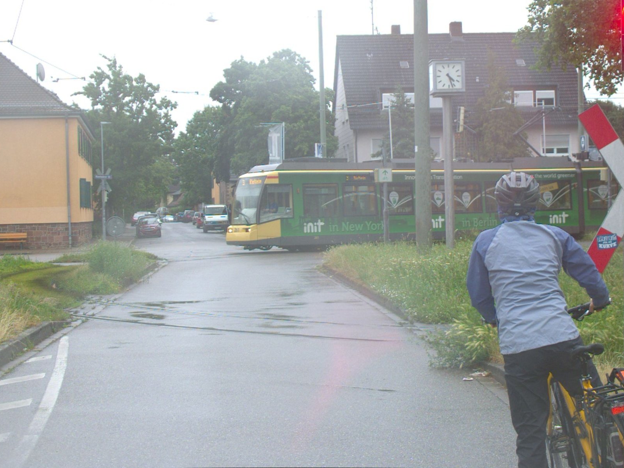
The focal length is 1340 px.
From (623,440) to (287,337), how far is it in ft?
31.8

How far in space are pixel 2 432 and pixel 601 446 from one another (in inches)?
180

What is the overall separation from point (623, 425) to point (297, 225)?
1716 inches

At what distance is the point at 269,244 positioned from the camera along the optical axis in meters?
48.9

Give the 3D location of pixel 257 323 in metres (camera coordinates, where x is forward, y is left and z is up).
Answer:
(17.69, 0.72, -1.17)

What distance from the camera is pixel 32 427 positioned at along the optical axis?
9.23 m

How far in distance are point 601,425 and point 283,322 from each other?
12.0 m

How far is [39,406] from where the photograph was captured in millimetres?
10435

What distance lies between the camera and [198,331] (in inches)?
648

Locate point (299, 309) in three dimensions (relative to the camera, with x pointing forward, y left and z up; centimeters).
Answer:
(1974, 18, -111)

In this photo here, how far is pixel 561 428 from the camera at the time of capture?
6597 mm

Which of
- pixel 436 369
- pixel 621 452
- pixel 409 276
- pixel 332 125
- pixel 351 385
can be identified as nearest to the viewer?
pixel 621 452

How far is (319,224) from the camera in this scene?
49.1 metres

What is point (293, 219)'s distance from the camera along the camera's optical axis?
48736mm

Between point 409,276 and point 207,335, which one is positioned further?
point 409,276

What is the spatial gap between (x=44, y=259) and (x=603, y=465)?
33.1 metres

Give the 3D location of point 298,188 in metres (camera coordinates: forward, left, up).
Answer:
(49.06, 0.51, 1.68)

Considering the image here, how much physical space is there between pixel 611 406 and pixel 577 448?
0.41m

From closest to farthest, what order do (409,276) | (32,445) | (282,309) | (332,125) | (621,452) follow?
(621,452) < (32,445) < (282,309) < (409,276) < (332,125)

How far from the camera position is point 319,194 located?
48994 mm

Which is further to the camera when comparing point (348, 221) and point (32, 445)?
point (348, 221)

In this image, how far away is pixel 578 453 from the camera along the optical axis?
6127 mm

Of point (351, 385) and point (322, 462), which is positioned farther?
point (351, 385)
